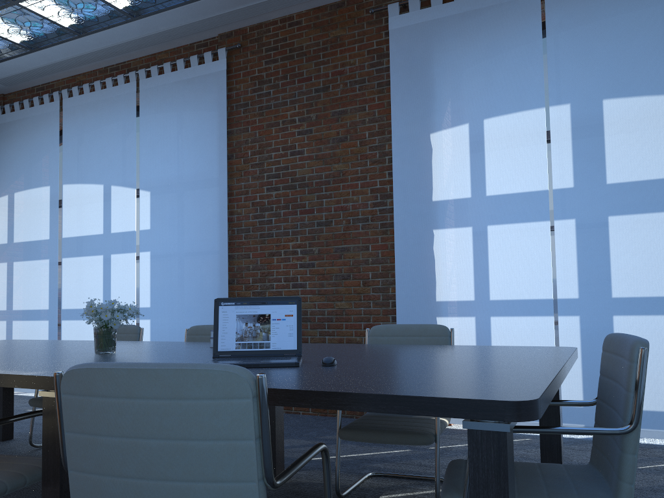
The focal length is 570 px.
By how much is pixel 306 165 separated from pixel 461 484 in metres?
4.10

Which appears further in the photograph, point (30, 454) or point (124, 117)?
point (124, 117)

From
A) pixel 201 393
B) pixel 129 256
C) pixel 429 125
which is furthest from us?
pixel 129 256

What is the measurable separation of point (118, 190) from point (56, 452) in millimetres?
4973

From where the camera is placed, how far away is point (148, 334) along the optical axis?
250 inches

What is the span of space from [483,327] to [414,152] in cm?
165

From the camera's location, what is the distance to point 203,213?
6093 millimetres

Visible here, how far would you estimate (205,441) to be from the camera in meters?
1.29

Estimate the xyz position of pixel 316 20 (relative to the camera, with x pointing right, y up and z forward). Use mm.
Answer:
(-151, 2487, 5681)

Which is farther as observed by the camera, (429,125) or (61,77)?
(61,77)

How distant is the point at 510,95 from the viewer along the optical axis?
475 cm

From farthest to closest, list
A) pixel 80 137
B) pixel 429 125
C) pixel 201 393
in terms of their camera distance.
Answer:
1. pixel 80 137
2. pixel 429 125
3. pixel 201 393

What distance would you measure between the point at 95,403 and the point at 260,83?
5.12 metres

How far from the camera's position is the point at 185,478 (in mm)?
1308

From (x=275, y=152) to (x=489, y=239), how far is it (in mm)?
2344

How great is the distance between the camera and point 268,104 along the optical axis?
589cm

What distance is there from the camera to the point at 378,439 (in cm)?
293

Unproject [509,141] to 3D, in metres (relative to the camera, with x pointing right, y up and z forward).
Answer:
(1.47, 1.07, 4.73)

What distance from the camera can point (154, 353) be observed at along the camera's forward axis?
3057 millimetres

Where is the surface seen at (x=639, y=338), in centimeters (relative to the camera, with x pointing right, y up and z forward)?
(101, -22, 188)

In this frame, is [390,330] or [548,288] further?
[548,288]

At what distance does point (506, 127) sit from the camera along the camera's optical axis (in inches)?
187

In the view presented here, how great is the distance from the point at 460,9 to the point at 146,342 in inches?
149
